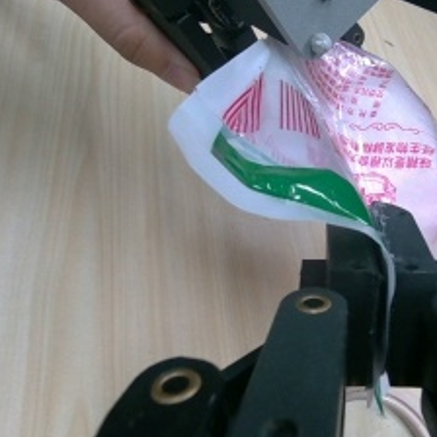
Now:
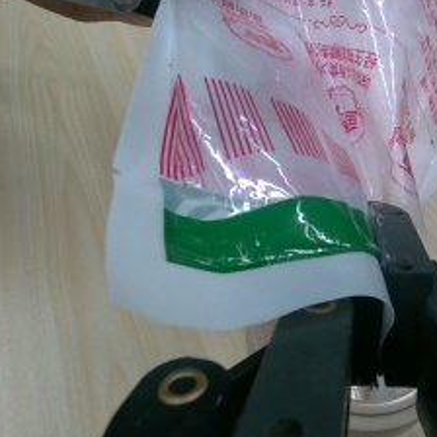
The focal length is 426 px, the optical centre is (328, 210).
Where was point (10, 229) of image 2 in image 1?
[8, 211]
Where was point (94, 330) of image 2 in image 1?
[69, 364]
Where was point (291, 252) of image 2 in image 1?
moved
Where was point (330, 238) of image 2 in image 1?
moved
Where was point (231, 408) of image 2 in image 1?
on the gripper
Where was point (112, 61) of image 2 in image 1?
hidden
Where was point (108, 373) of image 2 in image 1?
[70, 421]
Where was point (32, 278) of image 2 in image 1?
[17, 280]
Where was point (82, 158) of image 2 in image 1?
[107, 149]
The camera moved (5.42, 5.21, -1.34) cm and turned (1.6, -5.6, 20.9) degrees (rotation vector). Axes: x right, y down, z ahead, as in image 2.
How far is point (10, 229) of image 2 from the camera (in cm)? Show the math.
Same point in image 1: (8, 211)
Lens distortion: small
Without the rotation = (8, 211) rotated by (-1.6, 5.6, -20.9) degrees = (89, 322)
Parallax in y = 322 - 229 = 93 px
Pixels from centre = 322 - 210 = 112 px
Depth = (focal length * move down - pixels from centre * move ahead) / parallax = (426 * 5.21 - 112 * (-1.34)) / 93 = (2219.46 - (-150.08)) / 93 = 2369.54 / 93 = 25.5 cm
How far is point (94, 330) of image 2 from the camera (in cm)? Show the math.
Same point in image 1: (69, 364)
Lens distortion: small
Without the rotation = (69, 364) rotated by (-1.6, 5.6, -20.9) degrees = (189, 443)
Parallax in y = 443 - 330 = 113 px
Pixels from centre = 443 - 210 = 233 px
Depth = (focal length * move down - pixels from centre * move ahead) / parallax = (426 * 5.21 - 233 * (-1.34)) / 113 = (2219.46 - (-312.22)) / 113 = 2531.68 / 113 = 22.4 cm
